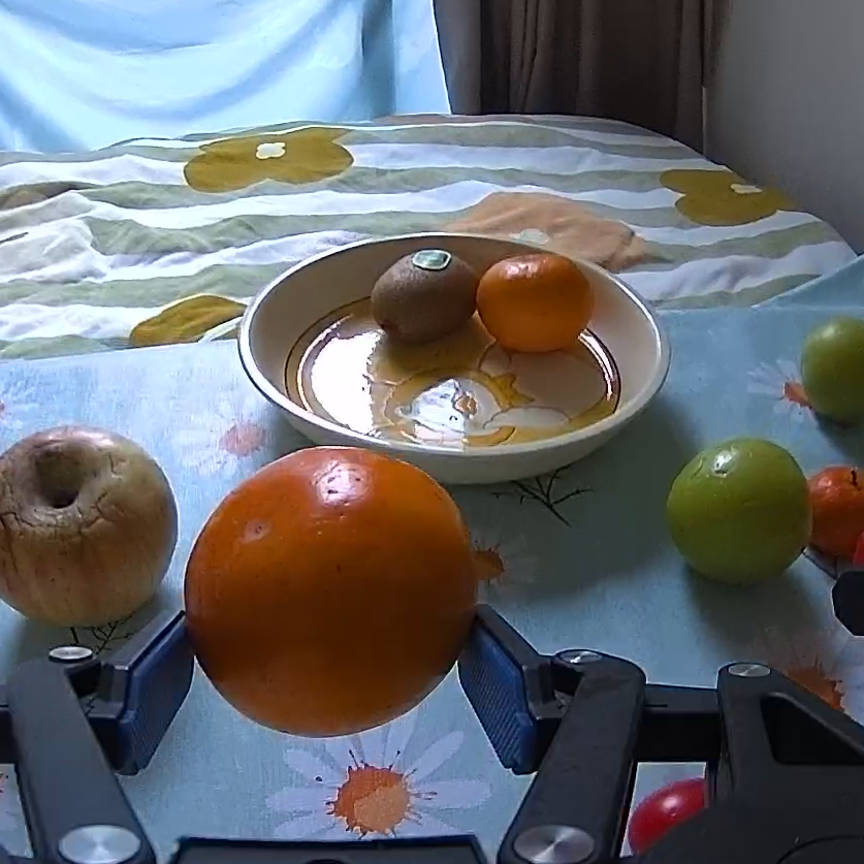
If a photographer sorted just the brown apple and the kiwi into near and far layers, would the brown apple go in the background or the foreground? the foreground
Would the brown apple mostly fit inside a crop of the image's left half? yes
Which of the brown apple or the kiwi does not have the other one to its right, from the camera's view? the kiwi
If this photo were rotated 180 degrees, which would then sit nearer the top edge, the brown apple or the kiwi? the brown apple
